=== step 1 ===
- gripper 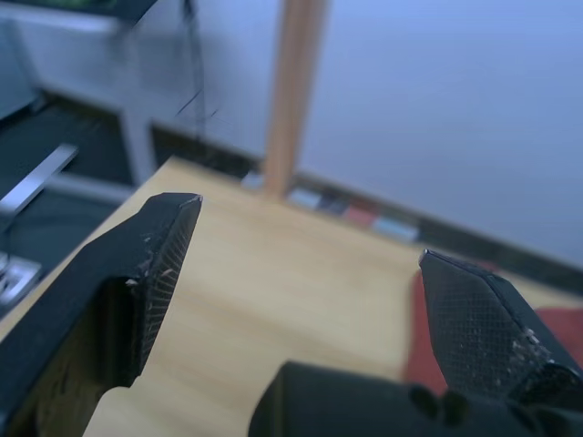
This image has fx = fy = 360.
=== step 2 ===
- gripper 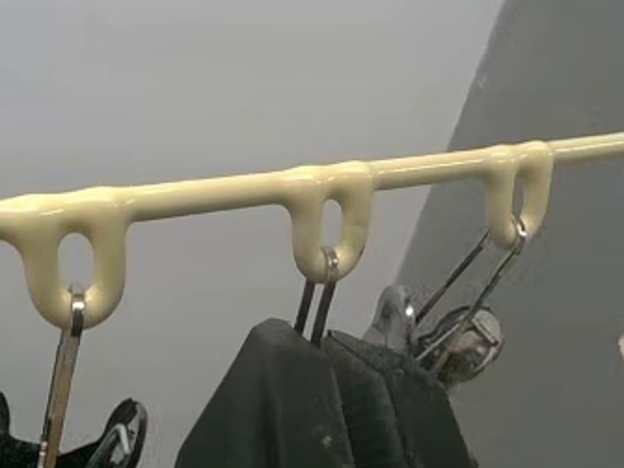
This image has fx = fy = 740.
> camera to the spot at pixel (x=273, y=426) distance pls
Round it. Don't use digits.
Seven centimetres.
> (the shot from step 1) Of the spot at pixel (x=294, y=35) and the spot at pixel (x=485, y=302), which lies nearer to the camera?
The spot at pixel (x=485, y=302).
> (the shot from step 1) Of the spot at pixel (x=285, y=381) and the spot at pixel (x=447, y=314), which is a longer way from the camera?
The spot at pixel (x=447, y=314).
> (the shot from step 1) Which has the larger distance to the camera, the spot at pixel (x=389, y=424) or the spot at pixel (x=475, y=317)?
The spot at pixel (x=475, y=317).
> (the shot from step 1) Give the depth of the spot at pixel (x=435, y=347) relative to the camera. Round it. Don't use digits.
Nine centimetres.
